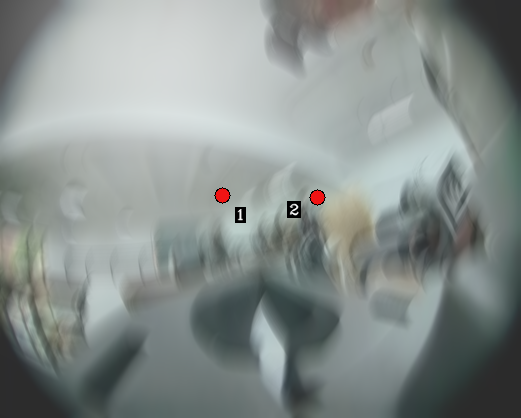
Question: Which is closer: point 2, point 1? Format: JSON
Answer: {"estimate": "point 2"}

